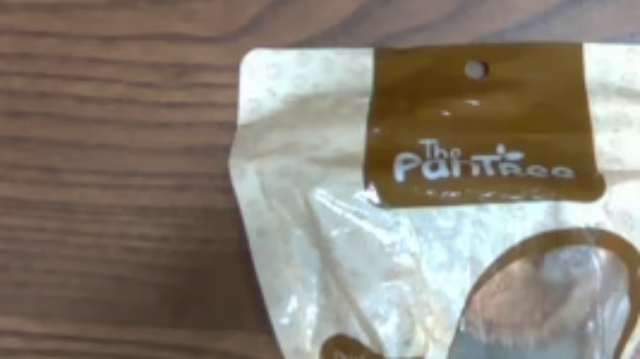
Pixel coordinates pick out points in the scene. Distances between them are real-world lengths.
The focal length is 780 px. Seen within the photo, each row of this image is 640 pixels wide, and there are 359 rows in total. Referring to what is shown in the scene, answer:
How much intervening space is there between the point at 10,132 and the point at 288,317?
115 millimetres

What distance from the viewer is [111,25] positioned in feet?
0.903

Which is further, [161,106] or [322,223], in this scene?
[161,106]

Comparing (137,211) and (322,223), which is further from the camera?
(137,211)

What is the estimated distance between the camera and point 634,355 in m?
0.243

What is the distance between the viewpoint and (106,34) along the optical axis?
0.903 feet

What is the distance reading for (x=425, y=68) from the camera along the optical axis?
0.253 m

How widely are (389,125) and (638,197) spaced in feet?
0.253

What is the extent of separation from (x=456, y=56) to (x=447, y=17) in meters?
0.014

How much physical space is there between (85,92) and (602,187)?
172mm

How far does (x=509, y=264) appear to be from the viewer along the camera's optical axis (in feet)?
0.724

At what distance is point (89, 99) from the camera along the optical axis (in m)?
0.275

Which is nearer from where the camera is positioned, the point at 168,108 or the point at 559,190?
the point at 559,190

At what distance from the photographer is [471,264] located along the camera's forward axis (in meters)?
0.223

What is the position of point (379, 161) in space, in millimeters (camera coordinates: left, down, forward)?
(-18, -5, 230)

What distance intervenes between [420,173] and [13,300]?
146mm

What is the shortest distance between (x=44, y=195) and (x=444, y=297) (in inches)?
5.52

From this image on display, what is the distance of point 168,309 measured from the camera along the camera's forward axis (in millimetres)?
267

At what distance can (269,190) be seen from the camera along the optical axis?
23.9 centimetres

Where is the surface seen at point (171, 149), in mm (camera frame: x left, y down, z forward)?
(48, -10, 270)

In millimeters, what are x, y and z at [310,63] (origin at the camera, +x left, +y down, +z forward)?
(2, -38, 262)
